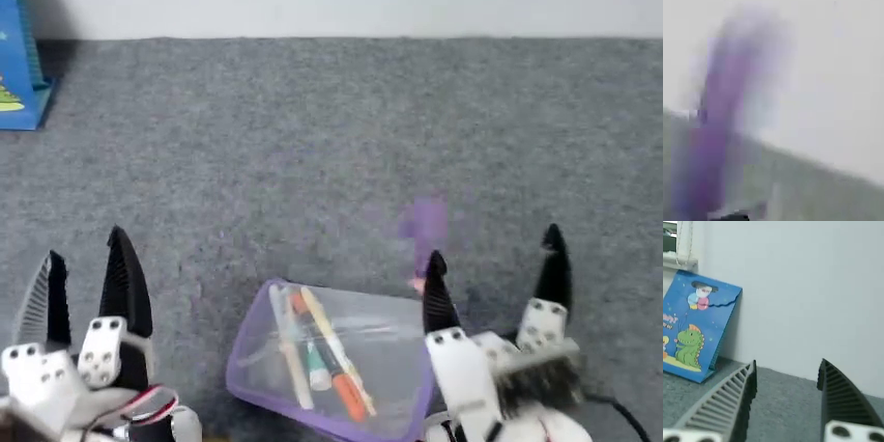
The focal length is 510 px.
camera to point (768, 207) distance pls
(a) 102.2 cm
(b) 49.0 cm
(c) 23.5 cm
b
Between point (747, 20) and point (665, 209), which is further from where the shot was taken?
(a) point (747, 20)
(b) point (665, 209)
a
What's the depth of point (814, 130) in this frame?
(a) 57.1 cm
(b) 31.1 cm
a
Camera distance of point (858, 46)?
(a) 52.1 cm
(b) 113.6 cm
a
Range to point (769, 137)?
(a) 59.1 cm
(b) 30.8 cm
(c) 16.1 cm
(d) 113.3 cm
a
How far do you reckon point (720, 13) is from point (814, 130)?
(a) 29.6 cm
(b) 16.5 cm
b
Determine the distance from point (665, 209) to point (858, 46).
(a) 13.7 cm
(b) 24.7 cm
(c) 80.5 cm
(d) 44.6 cm
b
Checking: how far is point (720, 13) from my camera right now?
(a) 55.6 cm
(b) 107.9 cm
a
